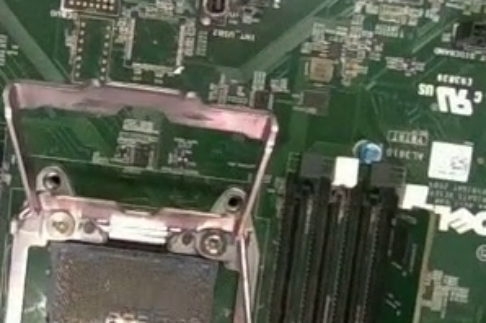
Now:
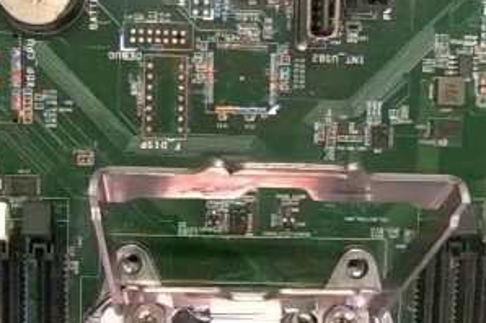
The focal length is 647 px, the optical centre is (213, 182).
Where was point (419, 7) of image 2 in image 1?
[303, 0]
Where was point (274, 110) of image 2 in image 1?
[179, 70]
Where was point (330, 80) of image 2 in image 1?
[226, 51]
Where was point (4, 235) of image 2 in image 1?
out of view
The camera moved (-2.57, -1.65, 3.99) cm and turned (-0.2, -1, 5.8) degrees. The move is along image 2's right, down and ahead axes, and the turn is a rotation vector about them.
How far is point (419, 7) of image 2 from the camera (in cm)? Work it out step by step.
Same point in image 1: (303, 0)
Lens distortion: small
Corrected for the turn = (303, 0) rotated by (0.2, 1, -5.8) degrees = (296, -12)
Disparity in x = 296 − 419 = -123 px
Pixels from centre = 296 − 213 = 83 px
Depth = (focal length × move right − pixels from centre × move ahead) / disparity = (647 × (-2.57) − 83 × 3.99) / (-123) = (-1662.79 − 331.17) / (-123) = -1993.96 / (-123) = 16.2 cm
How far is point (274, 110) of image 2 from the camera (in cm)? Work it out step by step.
Same point in image 1: (179, 70)
Lens distortion: small
Corrected for the turn = (179, 70) rotated by (0.2, 1, -5.8) degrees = (179, 71)
Disparity in x = 179 − 274 = -95 px
Pixels from centre = 179 − 213 = -34 px
Depth = (focal length × move right − pixels from centre × move ahead) / disparity = (647 × (-2.57) − (-34) × 3.99) / (-95) = (-1662.79 − (-135.66)) / (-95) = -1527.13 / (-95) = 16.1 cm
